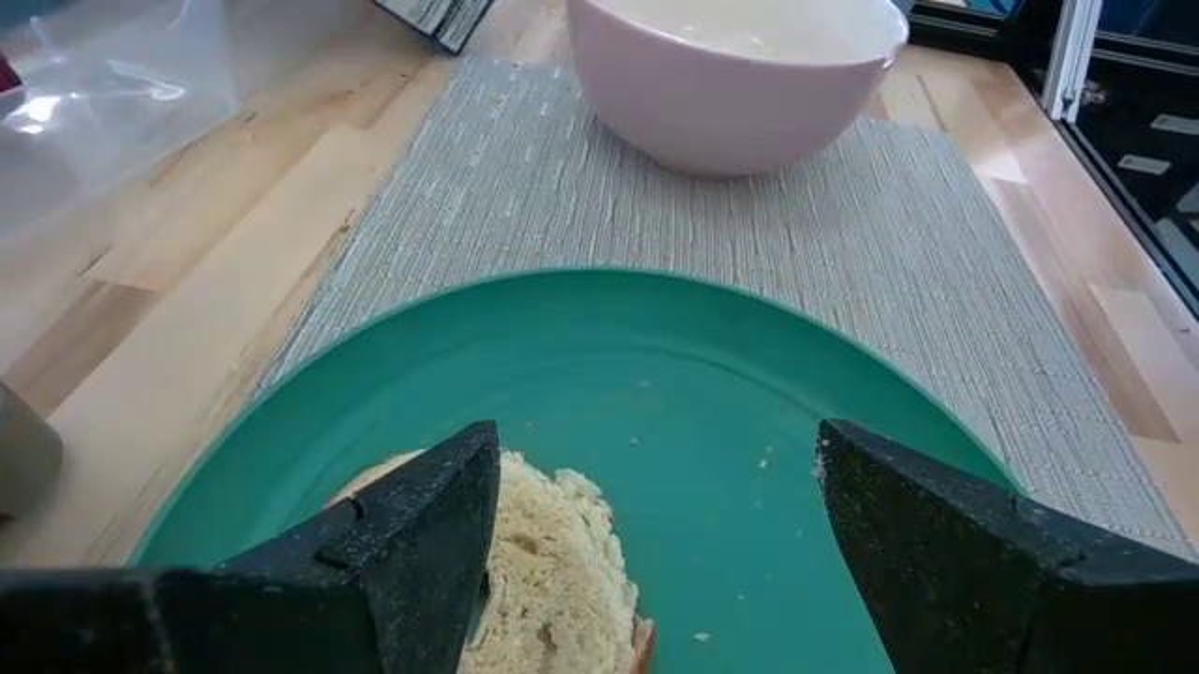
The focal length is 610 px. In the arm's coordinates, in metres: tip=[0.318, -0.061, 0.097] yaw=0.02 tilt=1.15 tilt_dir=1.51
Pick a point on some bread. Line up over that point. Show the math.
Bread: pixel (559, 624)
Going straight down, the gripper lands at: (602, 601)
Error right in the image ≈ -0.010 m
Error up in the image ≈ -0.006 m
Image right, in the arm's axes = (cos(yaw), sin(yaw)) = (cos(0.02), sin(0.02)) = (1.000, 0.020)
Image up, in the arm's axes = (-sin(yaw), cos(yaw)) = (-0.020, 1.000)
Move = error right × image right + error up × image up = -0.010 × (1.000, 0.020) + (-0.006) × (-0.020, 1.000) = (-0.010, -0.006) m
Goal = tip + move = (0.318, -0.061) + (-0.010, -0.006) = (0.308, -0.067) m
Length of the move = √((-0.010)² + (-0.006)²) = 0.012 m
Lined up before the move (within 0.02 m)? 0.012 < 0.02, so yes
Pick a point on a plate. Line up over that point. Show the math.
Plate: pixel (656, 382)
Going straight down, the gripper lands at: (602, 601)
Error right in the image ≈ 0.024 m
Error up in the image ≈ 0.092 m
Image right, in the arm's axes = (cos(yaw), sin(yaw)) = (cos(0.02), sin(0.02)) = (1.000, 0.020)
Image up, in the arm's axes = (-sin(yaw), cos(yaw)) = (-0.020, 1.000)
Move = error right × image right + error up × image up = 0.024 × (1.000, 0.020) + 0.092 × (-0.020, 1.000) = (0.022, 0.092) m
Goal = tip + move = (0.318, -0.061) + (0.022, 0.092) = (0.340, 0.031) m
Length of the move = √(0.022² + 0.092²) = 0.095 m
Lined up before the move (within 0.02 m)? 0.095 ≥ 0.02, so no
